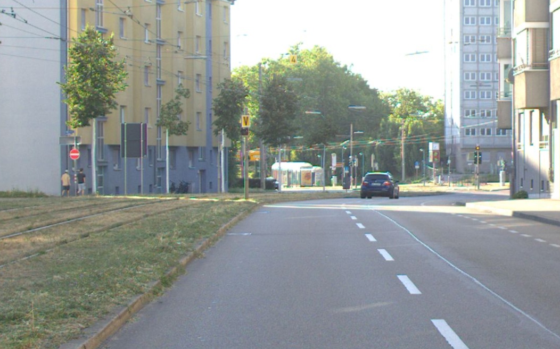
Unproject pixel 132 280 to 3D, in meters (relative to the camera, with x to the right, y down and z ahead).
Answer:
(-1.53, 1.10, 19.01)

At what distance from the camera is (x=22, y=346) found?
41.6 feet

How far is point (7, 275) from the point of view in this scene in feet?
72.1

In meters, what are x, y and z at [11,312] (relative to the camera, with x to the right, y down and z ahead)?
(-2.41, 1.23, 16.53)

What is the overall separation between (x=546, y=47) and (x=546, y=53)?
0.20 meters

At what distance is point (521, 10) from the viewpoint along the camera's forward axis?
3067 inches

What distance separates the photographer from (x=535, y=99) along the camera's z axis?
209 feet

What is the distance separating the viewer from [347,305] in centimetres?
1806

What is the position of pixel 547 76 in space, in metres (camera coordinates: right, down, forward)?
(9.22, -3.37, 62.61)

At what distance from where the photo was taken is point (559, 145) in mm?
65669

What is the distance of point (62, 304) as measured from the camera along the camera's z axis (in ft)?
55.1

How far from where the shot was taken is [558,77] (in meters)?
62.6

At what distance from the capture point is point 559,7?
62.6m

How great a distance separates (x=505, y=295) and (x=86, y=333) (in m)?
6.14

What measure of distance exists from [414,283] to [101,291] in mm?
4605
